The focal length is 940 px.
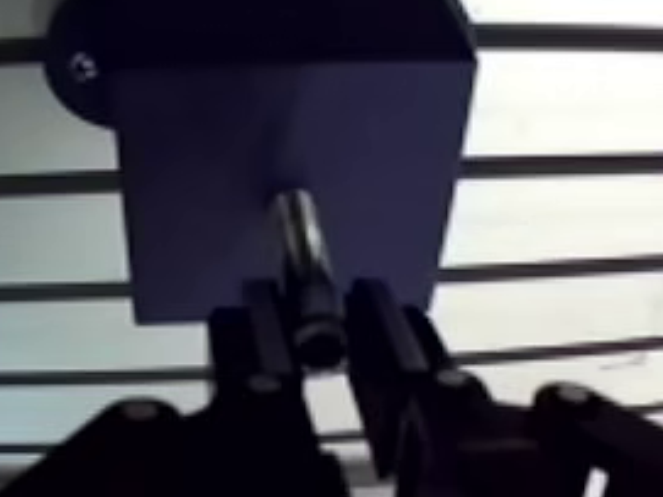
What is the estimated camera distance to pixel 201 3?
0.199m

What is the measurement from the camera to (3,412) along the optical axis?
1.189ft

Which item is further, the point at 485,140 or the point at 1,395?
the point at 1,395

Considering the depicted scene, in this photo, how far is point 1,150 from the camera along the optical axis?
0.889 feet

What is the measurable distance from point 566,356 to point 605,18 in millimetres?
162

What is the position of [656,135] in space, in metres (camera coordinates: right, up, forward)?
(0.111, 0.037, 0.303)

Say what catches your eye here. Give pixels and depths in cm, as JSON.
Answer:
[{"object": "bolt", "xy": [304, 253], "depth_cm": 18.5}, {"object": "dark block", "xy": [280, 86], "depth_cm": 18.6}]

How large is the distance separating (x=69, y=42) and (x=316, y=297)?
111 millimetres

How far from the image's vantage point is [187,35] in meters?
0.190

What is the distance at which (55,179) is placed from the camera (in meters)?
0.287

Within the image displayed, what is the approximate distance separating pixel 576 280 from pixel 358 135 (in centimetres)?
18.0

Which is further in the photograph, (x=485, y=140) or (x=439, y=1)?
(x=485, y=140)

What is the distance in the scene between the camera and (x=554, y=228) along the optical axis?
0.327m

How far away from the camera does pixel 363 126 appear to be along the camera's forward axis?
195 mm

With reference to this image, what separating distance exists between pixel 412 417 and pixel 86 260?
193 mm

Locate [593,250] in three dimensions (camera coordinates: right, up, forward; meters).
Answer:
(0.097, -0.001, 0.339)

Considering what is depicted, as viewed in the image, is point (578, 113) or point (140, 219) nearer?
point (140, 219)

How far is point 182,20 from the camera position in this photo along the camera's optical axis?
19.3 centimetres
